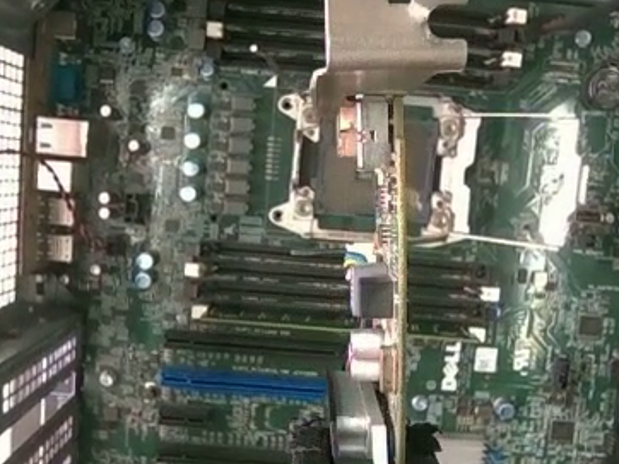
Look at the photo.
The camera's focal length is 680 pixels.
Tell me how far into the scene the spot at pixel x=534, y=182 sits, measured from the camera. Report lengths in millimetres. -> 344 millimetres
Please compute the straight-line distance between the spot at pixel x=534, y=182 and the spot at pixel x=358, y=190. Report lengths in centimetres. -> 9.1 centimetres
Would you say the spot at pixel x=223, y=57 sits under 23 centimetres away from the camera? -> no
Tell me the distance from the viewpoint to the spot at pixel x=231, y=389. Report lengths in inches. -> 13.8 inches
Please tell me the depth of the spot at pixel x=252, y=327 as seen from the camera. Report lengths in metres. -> 0.346 metres
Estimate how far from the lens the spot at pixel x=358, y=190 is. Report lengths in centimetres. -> 34.2 centimetres
